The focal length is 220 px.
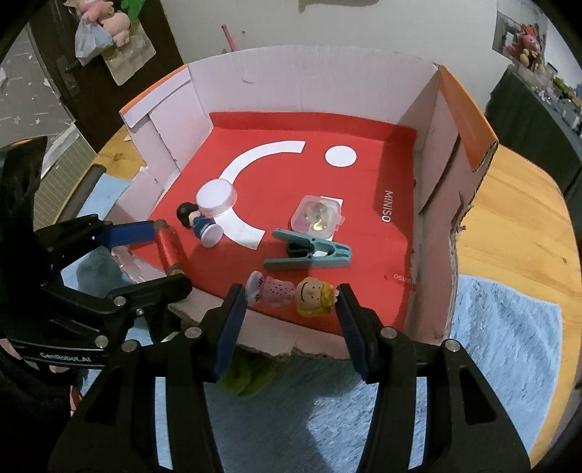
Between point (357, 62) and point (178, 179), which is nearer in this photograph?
point (357, 62)

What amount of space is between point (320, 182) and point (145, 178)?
186 millimetres

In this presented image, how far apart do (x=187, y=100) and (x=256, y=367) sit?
0.28 m

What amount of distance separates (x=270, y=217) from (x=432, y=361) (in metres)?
0.16

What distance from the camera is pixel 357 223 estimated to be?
17.7 cm

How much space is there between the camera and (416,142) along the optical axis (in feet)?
0.65

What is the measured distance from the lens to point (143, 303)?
0.329 feet

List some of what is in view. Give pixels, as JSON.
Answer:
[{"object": "blue cloth", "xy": [502, 335]}]

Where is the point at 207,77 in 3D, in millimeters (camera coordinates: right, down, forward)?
(-98, -186, 211)

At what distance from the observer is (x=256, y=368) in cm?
10.5

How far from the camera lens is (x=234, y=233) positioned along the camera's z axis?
0.19 m

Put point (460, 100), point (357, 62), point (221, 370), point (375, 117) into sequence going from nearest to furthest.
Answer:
point (221, 370) < point (460, 100) < point (357, 62) < point (375, 117)

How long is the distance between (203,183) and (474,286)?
0.28 metres

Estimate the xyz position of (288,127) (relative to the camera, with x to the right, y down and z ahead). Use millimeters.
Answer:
(0, -124, 247)

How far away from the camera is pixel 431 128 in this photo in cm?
16.6

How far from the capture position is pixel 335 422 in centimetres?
10.8

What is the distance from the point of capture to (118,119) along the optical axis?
847mm

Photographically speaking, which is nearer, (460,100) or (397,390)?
(397,390)
